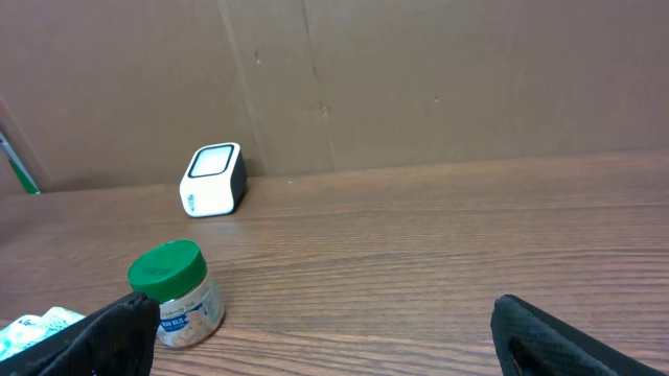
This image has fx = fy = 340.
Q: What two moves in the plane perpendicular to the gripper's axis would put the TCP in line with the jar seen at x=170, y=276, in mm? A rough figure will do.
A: left by 141 mm; down by 122 mm
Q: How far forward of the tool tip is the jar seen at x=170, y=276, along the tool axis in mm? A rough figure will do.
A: 162 mm
